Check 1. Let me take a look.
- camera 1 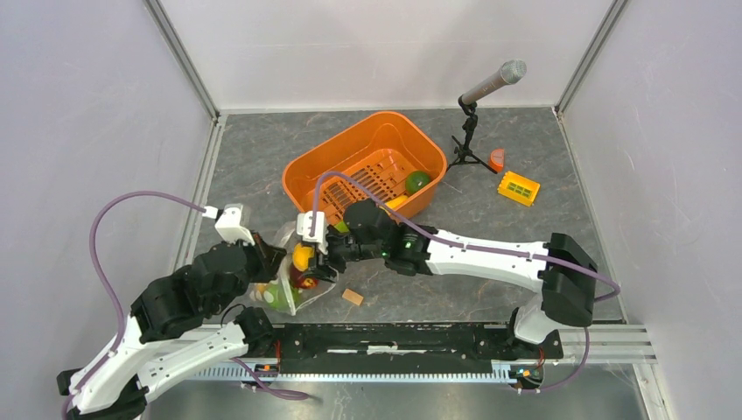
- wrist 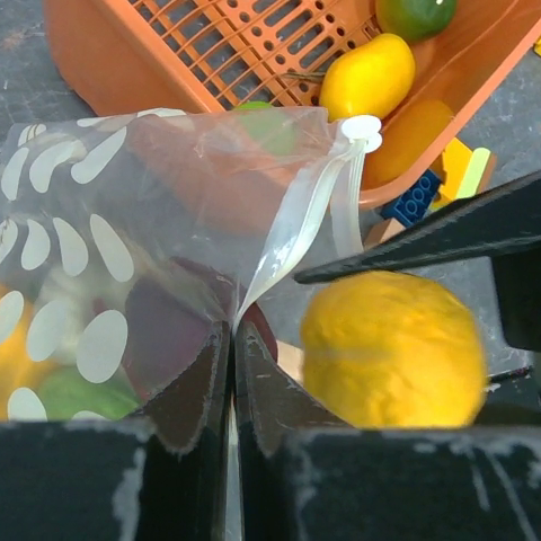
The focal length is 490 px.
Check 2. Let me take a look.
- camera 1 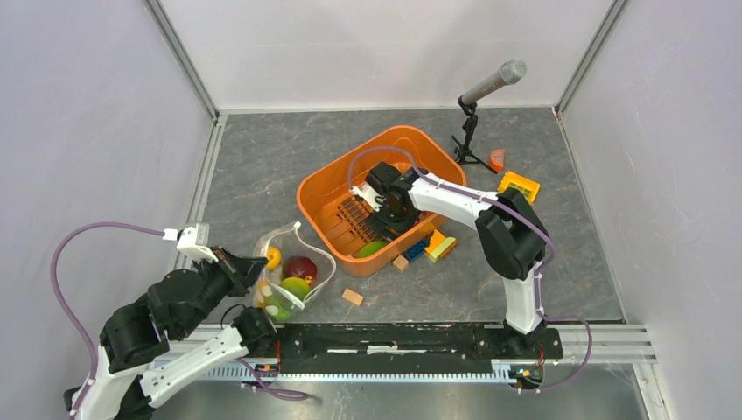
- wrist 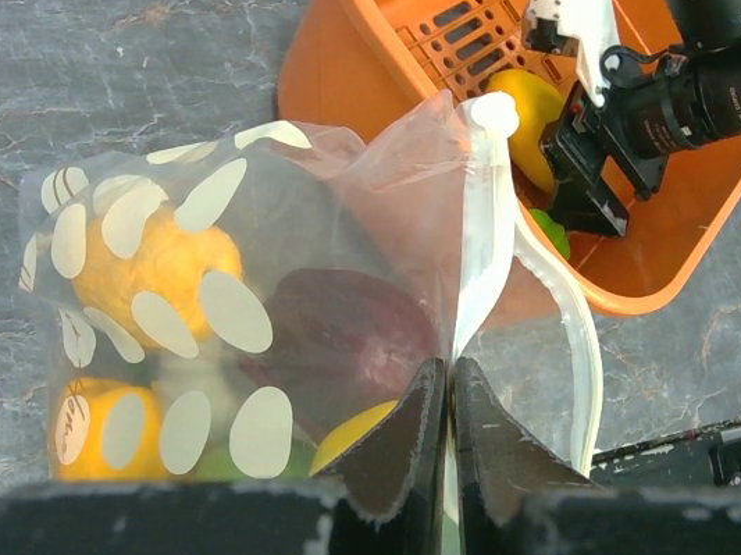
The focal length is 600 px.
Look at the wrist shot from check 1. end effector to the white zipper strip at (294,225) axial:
12 mm
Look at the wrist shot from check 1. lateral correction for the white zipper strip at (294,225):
right
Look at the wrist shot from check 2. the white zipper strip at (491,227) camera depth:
145 mm
